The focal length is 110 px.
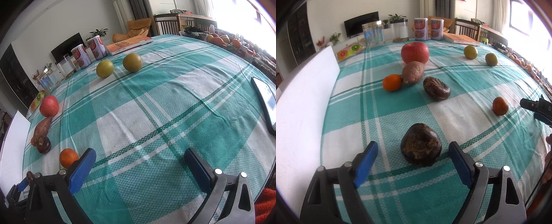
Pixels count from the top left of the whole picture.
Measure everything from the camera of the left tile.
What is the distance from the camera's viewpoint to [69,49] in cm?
178.3

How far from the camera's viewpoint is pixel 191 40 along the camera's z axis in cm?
35.4

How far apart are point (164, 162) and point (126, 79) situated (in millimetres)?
200

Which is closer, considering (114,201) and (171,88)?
(114,201)

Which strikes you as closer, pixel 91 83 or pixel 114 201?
pixel 114 201

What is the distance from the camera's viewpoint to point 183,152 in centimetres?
11.1

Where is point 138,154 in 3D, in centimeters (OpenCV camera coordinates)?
(-0.2, 4.4, 12.4)

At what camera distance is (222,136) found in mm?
106

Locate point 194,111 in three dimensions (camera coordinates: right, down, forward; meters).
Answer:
(0.079, -0.010, 0.139)

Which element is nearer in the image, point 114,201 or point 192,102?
point 114,201

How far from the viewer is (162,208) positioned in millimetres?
79

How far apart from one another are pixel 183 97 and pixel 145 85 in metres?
0.08

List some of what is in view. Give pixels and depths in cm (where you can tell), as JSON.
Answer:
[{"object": "tablet", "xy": [266, 103]}, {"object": "small orange", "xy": [68, 158], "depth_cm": 11.7}]

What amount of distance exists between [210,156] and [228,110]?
8.4 cm

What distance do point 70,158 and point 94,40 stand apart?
480 mm

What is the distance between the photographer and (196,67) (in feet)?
0.68

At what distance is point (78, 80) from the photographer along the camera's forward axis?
334 millimetres

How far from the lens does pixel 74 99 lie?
0.25 meters
